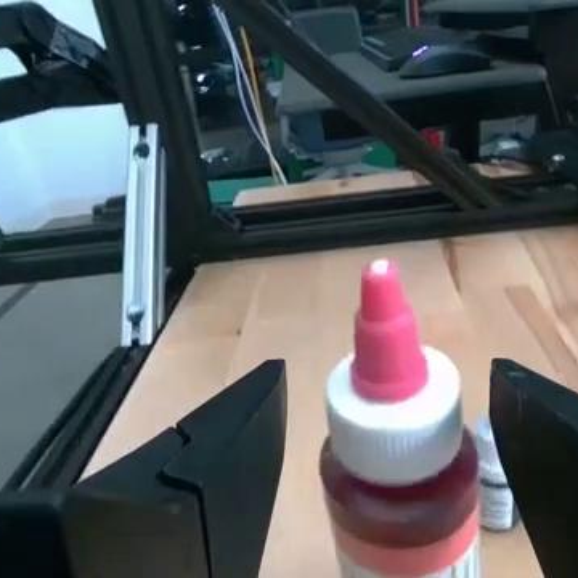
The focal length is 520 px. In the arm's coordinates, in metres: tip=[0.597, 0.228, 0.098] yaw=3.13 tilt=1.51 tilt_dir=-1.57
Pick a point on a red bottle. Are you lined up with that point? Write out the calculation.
Red bottle: at (392, 443)
Spot straight below the gripper: below the image
Offset right in the image ≈ -0.002 m
Offset up in the image ≈ -0.018 m, ignoring height (the point only appears above the landing spot because of the viewpoint)
Image right, in the arm's axes = (cos(yaw), sin(yaw)) = (cos(3.13), sin(3.13)) = (-1.000, 0.012)
Image up, in the arm's axes = (-sin(yaw), cos(yaw)) = (-0.012, -1.000)
Move = offset right × image right + offset up × image up = -0.002 × (-1.000, 0.012) + (-0.018) × (-0.012, -1.000) = (0.002, 0.018) m
Target = tip + move = (0.597, 0.228) + (0.002, 0.018) = (0.599, 0.246) m
Distance to move = √(0.002² + 0.018²) = 0.018 m
Lined up (within 0.02 m)? 0.018 < 0.02, so yes
